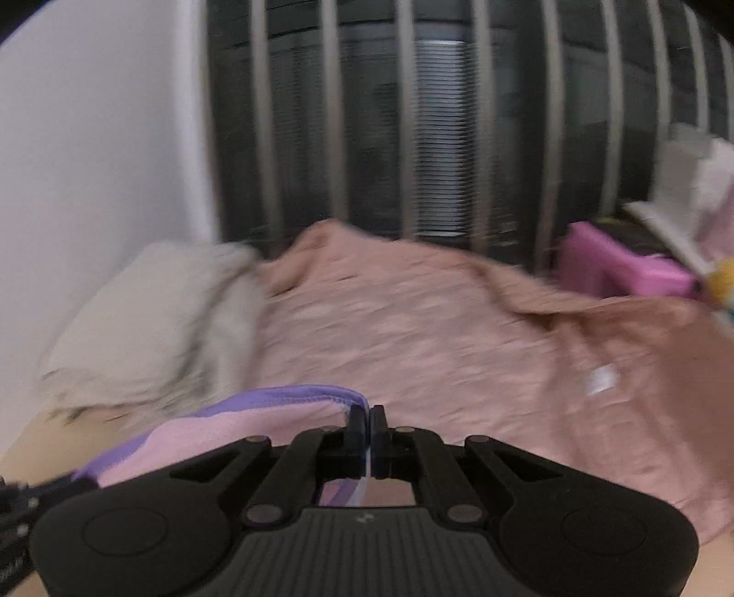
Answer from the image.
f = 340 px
Work out how far the pink quilt at <413, 322> is from the camera's viewpoint. Give it in cm. -> 48
Would you say the spot at pixel <283, 180> or the spot at pixel <491, 425> is farther from the camera? -> spot at pixel <283, 180>
For this image, determine the depth of the spot at pixel <103, 160>. Give it in cm. -> 41
